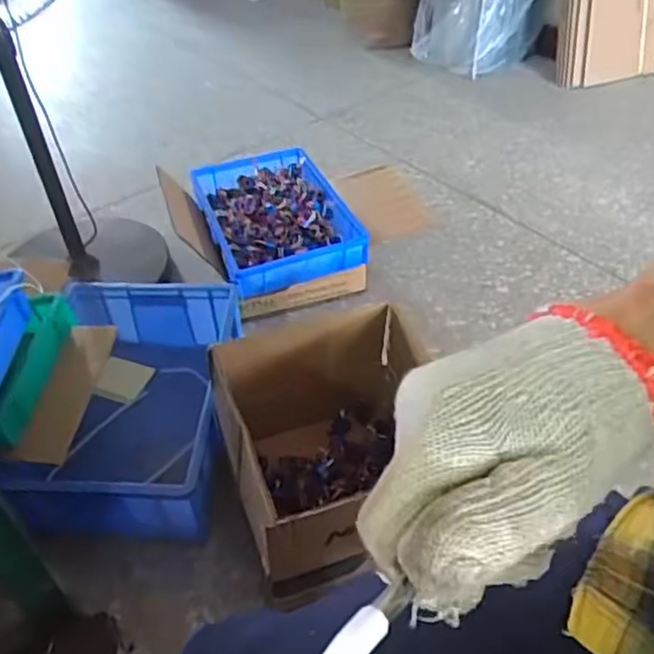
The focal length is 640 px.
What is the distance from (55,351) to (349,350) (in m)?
0.522

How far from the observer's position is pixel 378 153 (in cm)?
189.6

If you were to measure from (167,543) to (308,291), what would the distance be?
1.936ft

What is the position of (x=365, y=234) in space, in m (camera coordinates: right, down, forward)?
(0.078, -0.185, 1.279)

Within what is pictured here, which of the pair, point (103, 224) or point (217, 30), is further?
point (217, 30)

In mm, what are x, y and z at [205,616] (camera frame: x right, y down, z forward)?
(-185, 440, 974)

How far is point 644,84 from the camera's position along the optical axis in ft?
7.133

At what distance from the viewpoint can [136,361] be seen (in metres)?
1.318

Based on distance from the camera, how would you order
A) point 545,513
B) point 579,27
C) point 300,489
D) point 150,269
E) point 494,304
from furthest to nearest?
point 579,27, point 150,269, point 494,304, point 300,489, point 545,513

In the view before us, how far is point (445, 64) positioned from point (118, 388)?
1589 mm

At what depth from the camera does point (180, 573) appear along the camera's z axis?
1.011m

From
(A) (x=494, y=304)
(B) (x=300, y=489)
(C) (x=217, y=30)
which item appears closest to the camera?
(B) (x=300, y=489)

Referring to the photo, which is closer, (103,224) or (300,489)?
(300,489)

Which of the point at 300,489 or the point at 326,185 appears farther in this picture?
the point at 326,185

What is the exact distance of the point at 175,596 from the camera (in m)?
0.977

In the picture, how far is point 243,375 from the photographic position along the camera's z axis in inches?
39.58

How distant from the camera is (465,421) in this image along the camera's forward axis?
0.743ft

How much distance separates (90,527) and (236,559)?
0.784 ft

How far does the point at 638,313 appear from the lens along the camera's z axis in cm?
26.8

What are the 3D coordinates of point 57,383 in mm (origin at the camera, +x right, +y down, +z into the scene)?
(-478, 100, 1127)

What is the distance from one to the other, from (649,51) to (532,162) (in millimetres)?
705

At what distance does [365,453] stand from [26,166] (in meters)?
1.249

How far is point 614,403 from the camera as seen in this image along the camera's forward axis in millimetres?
234
